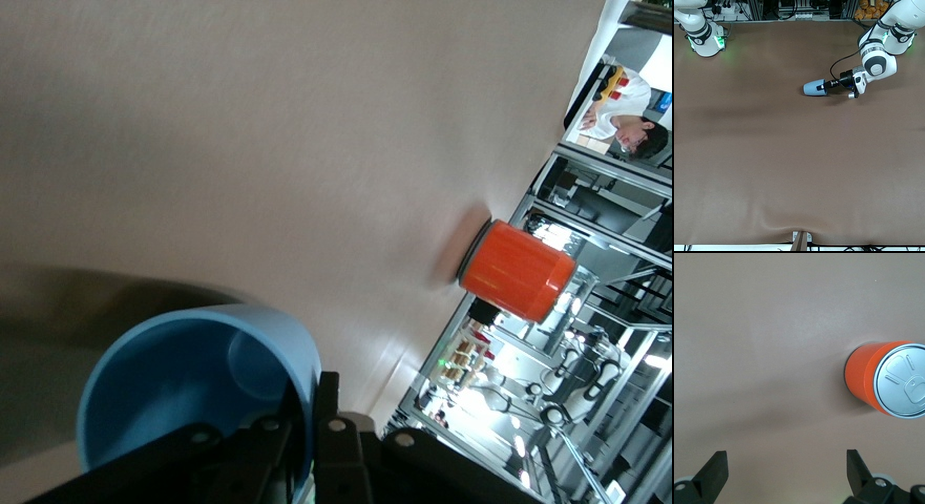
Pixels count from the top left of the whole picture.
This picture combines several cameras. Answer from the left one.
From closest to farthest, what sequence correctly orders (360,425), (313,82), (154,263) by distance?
1. (360,425)
2. (154,263)
3. (313,82)

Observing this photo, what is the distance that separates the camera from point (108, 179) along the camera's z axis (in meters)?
0.124

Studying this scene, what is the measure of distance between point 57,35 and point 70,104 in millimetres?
16

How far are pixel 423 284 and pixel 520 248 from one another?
13.71 inches

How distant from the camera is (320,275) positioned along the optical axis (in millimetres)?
296

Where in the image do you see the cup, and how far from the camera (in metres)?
(188,388), 0.180 metres

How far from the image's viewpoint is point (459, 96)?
0.350 meters

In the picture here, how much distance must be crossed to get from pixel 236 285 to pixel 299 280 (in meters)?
0.065

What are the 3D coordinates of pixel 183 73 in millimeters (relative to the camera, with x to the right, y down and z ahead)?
(-49, -58, 128)

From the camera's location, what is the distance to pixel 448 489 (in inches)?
3.63

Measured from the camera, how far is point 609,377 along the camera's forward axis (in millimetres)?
2241

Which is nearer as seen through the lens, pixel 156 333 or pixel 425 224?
pixel 156 333

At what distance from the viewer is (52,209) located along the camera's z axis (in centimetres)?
11.5

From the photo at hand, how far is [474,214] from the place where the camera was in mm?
736

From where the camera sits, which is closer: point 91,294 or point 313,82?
point 91,294

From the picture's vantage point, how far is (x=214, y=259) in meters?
0.186

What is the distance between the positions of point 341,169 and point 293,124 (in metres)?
0.063

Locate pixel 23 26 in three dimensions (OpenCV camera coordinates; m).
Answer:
(-0.070, -0.051, 0.090)
